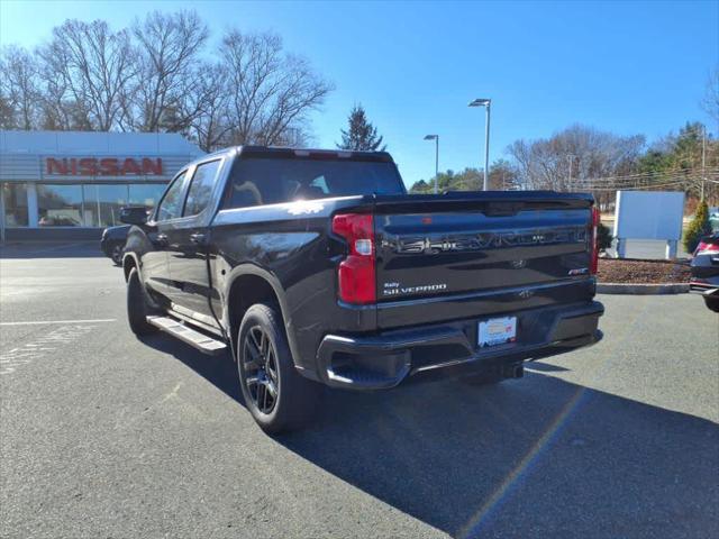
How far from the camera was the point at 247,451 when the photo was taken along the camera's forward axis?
3.35 meters

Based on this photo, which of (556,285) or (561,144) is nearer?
(556,285)

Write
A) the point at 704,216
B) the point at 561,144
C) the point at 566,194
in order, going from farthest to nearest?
the point at 561,144, the point at 704,216, the point at 566,194

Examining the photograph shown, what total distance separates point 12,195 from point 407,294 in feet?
98.7

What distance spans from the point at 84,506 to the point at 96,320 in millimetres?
5360

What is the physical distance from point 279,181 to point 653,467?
3.47 meters

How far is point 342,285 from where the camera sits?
276 cm

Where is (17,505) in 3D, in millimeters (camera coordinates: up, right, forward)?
(-1263, -1827, 2727)

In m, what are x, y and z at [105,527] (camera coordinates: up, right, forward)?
(-1.29, -1.27, 2.55)

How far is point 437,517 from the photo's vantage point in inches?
103

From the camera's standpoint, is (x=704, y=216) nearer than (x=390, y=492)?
No

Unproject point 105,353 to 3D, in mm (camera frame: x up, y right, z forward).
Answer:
(-937, -2850, 5719)

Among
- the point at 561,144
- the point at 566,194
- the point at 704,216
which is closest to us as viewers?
the point at 566,194

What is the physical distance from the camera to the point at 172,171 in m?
25.0

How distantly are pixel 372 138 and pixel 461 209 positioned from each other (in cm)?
5923

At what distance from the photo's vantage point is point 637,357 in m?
5.34

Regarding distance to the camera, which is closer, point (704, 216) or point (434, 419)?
point (434, 419)

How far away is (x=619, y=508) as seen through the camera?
2678 millimetres

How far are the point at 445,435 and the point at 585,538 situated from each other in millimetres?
1232

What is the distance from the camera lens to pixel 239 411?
4.04 meters

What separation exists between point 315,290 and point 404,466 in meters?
1.23

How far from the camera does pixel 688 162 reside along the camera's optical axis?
182ft

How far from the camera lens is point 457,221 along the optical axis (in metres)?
2.97
